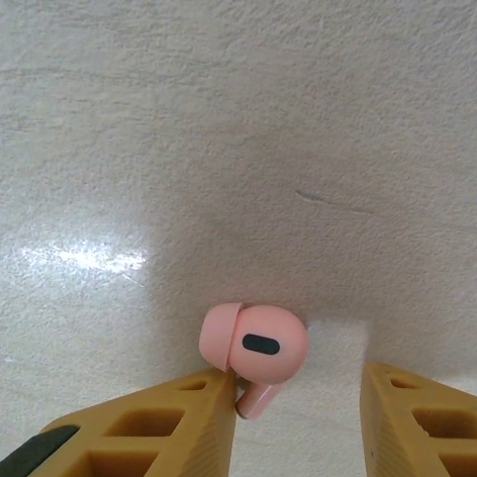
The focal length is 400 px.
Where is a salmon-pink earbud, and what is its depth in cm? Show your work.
Position in the image: (257, 349)
Endpoints: (207, 314), (285, 380)
Span in pixels = √((285 − 207)² + (380 − 314)²) = 102 px
True span ≈ 2.1 cm
Depth = focal length × true span ÷ span in pixels = 400 × 2.1 ÷ 102 = 8.2 cm
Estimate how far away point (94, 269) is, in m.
0.080
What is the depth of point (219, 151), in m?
0.070
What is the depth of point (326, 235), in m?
0.078
